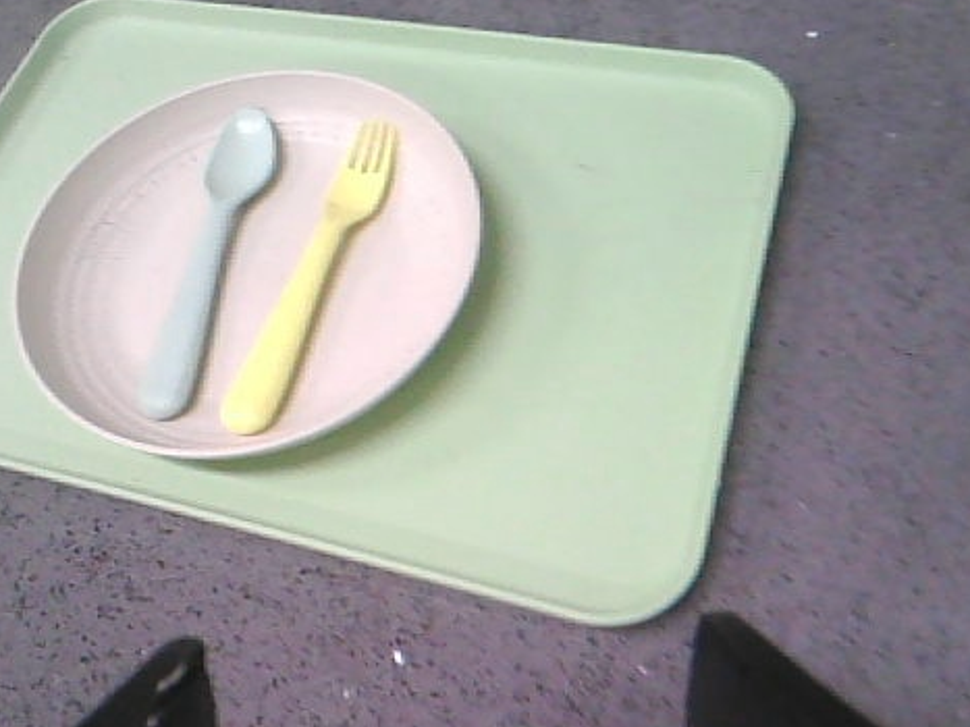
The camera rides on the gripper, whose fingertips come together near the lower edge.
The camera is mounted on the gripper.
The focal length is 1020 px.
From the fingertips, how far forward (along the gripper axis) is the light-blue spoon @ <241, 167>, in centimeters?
39.4
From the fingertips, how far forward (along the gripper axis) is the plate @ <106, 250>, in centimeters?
37.2
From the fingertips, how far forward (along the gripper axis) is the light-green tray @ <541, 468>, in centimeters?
25.3
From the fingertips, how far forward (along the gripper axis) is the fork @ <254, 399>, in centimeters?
28.5
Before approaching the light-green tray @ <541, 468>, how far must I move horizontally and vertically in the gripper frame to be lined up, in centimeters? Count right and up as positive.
(3.3, -7.9)
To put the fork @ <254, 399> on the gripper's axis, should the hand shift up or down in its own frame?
down
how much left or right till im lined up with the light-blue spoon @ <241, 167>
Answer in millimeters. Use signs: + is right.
-99
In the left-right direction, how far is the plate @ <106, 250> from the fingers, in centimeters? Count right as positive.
-16.0
